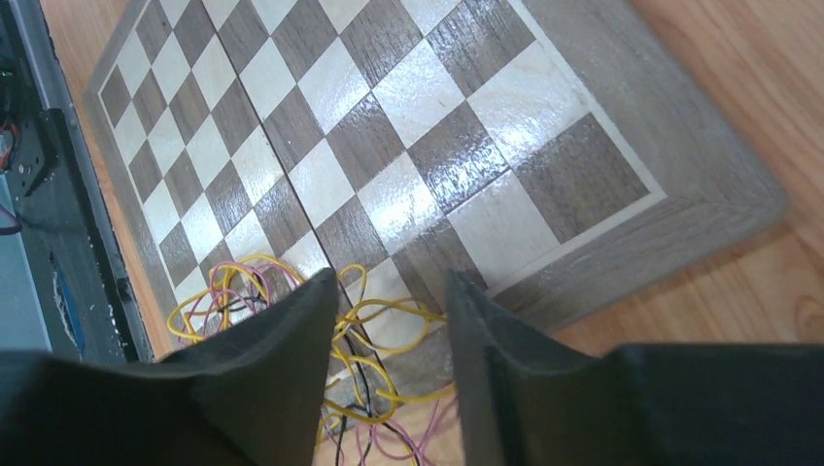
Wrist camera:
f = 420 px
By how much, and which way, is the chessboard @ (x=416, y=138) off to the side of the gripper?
I'd say 1cm right.
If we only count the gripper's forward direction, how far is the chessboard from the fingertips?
Still 5cm.
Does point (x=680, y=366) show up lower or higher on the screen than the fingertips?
In the frame, point (x=680, y=366) appears lower than the fingertips.
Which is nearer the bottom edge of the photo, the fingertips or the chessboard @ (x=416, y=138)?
The fingertips are closer to the bottom edge than the chessboard @ (x=416, y=138).
